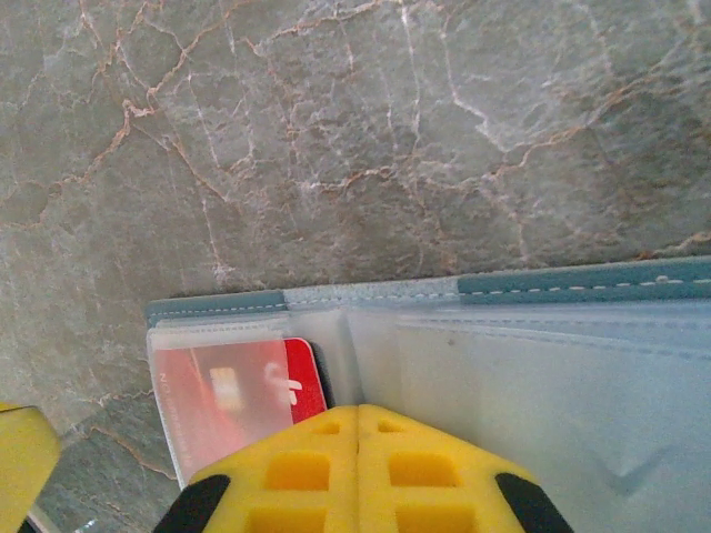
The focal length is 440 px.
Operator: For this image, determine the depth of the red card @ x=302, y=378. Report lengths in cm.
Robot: Looks like 9.7 centimetres.
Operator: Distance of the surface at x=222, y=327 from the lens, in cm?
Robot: I'd say 11.3 centimetres.
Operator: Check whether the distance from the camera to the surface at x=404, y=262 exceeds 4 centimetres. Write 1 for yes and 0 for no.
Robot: 1
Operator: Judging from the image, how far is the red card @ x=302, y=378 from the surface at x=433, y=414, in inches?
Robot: It's about 1.2 inches.
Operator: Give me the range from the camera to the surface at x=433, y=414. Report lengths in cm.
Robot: Around 8.5 centimetres.
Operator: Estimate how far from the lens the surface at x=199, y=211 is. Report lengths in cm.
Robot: 11.5 centimetres, roughly.
